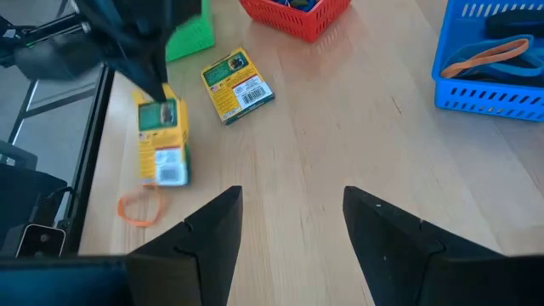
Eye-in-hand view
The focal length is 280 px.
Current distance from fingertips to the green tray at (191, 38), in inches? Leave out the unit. 14.6
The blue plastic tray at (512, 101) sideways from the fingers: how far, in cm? right 19.2
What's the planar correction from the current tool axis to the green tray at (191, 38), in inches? left 5.0 / up 2.7
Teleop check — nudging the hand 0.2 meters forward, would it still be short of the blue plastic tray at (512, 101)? No.
